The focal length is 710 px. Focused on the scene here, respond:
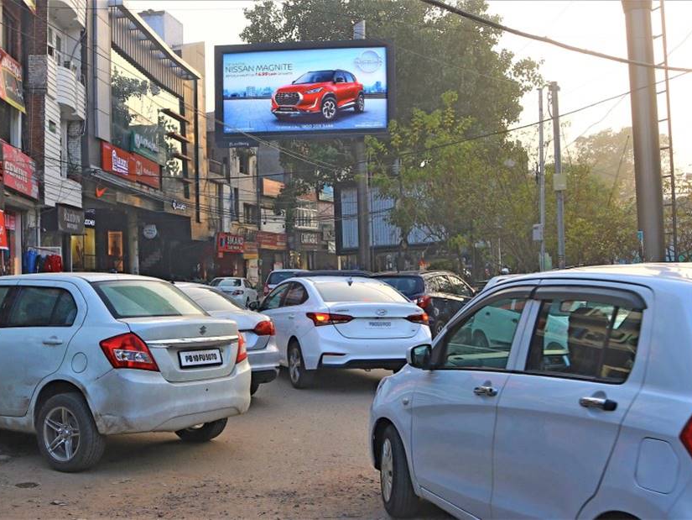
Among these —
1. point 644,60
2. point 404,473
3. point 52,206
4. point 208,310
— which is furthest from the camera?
point 52,206

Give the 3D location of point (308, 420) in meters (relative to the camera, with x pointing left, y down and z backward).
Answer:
(0.42, 1.77, -7.78)

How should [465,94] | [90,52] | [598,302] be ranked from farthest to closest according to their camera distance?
[465,94]
[90,52]
[598,302]

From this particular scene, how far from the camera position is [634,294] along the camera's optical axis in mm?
3021

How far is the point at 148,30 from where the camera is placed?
37.3m

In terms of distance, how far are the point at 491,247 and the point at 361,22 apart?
40.9 ft

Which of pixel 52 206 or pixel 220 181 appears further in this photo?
pixel 220 181

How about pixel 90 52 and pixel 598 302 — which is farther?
pixel 90 52

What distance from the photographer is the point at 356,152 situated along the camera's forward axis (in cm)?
3457

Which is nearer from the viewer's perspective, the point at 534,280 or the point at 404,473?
the point at 534,280

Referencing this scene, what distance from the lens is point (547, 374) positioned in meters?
3.34

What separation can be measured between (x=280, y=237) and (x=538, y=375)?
5930 centimetres

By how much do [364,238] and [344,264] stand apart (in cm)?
3942

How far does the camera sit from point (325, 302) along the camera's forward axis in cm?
957

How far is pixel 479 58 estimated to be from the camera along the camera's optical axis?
37748 millimetres

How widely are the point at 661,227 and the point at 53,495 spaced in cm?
1246

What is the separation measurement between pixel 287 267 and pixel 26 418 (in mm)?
59111

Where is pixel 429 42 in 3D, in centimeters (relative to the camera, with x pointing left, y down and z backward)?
(-434, -1126, -3665)

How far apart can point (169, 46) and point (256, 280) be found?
19619 millimetres

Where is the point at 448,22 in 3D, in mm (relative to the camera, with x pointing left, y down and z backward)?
(-5382, -12491, -37226)

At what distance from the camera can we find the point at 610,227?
24083 millimetres

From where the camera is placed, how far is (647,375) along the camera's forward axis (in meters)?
2.80

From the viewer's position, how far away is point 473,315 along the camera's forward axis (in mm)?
4174
